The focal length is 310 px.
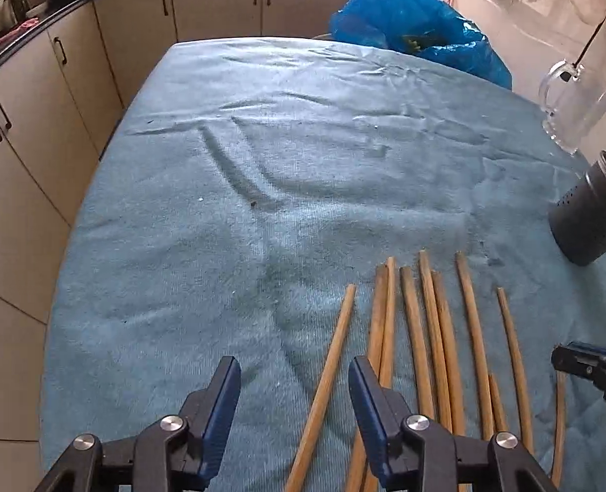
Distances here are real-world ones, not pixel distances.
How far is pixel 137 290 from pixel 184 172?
0.320 feet

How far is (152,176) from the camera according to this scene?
211 millimetres

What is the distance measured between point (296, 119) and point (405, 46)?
0.591m

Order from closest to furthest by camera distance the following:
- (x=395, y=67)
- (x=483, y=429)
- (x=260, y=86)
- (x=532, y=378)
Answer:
(x=483, y=429) < (x=532, y=378) < (x=260, y=86) < (x=395, y=67)

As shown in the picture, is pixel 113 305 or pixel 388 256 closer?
pixel 113 305

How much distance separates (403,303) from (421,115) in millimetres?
226

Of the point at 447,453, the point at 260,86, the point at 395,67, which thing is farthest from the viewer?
the point at 395,67

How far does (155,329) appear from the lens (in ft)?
0.501

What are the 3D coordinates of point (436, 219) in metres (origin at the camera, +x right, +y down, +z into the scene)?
(0.102, -0.022, 0.218)

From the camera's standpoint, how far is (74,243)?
173 mm

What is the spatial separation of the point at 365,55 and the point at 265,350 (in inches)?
15.95

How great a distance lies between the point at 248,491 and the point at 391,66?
47.2cm

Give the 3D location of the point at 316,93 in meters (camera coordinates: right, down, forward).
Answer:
(0.015, -0.160, 0.291)

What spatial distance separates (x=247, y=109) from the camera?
0.265 metres

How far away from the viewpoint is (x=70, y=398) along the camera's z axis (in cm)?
12.1

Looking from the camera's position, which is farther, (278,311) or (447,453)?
(278,311)

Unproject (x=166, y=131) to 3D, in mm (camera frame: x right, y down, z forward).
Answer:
(-119, -106, 240)

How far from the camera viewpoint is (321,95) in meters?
0.291

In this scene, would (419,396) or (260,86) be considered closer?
(419,396)

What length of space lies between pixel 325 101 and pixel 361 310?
0.703 feet

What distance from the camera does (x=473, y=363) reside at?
0.533 feet

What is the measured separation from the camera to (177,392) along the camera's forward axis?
0.447 ft

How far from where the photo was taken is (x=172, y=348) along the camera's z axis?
148 millimetres
